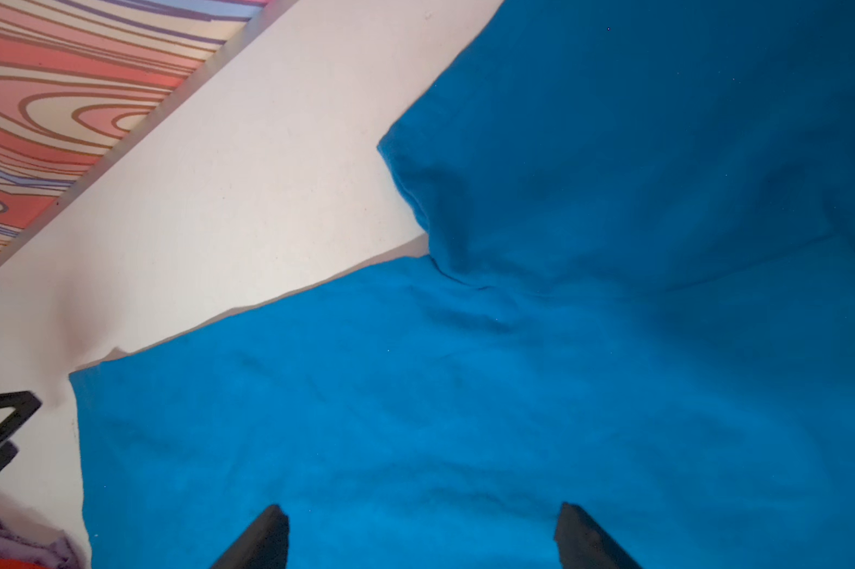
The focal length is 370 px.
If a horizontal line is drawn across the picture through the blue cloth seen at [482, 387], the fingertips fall below it.
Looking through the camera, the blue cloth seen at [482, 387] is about 0.177 m away.
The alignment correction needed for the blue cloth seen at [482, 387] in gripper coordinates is 0.033 m to the right and 0.021 m down.
